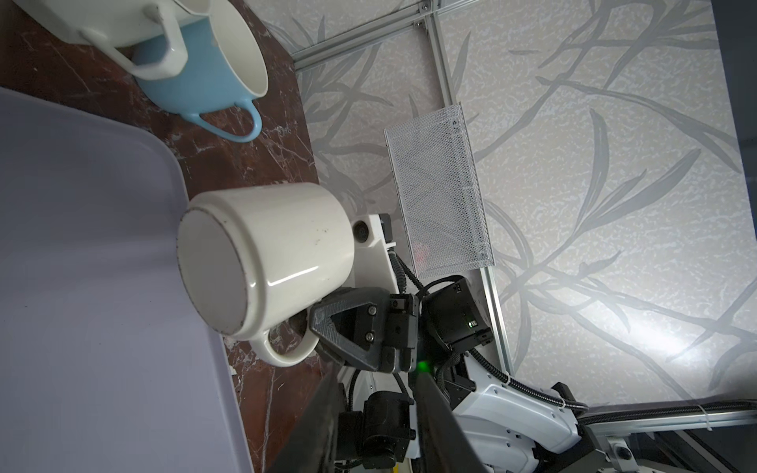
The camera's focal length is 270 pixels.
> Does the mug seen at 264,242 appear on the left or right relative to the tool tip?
left
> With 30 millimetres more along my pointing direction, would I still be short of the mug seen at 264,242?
yes
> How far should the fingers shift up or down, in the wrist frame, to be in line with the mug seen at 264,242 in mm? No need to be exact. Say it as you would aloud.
up twenty-five millimetres
